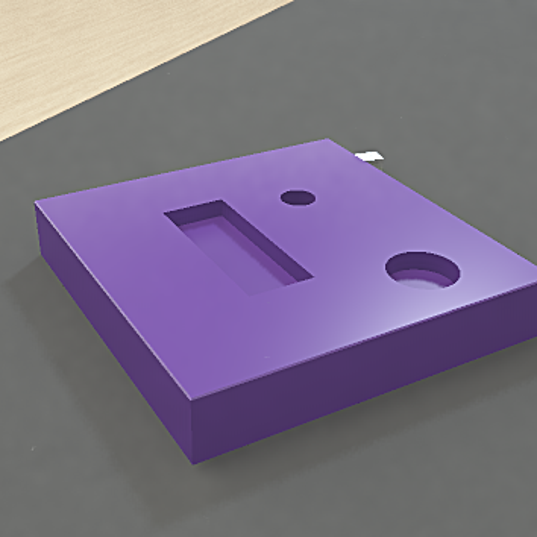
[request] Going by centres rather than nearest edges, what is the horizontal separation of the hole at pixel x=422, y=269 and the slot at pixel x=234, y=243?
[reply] 7 centimetres
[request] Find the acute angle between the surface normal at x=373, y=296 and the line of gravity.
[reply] 0°
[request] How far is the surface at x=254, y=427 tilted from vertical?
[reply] 0°
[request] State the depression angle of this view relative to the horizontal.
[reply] 30°
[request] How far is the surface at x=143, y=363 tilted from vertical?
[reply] 0°
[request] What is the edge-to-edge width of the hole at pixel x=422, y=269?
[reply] 3 centimetres
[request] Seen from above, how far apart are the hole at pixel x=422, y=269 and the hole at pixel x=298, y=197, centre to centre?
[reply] 7 centimetres
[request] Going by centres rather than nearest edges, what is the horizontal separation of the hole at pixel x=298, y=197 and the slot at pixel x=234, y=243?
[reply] 5 centimetres
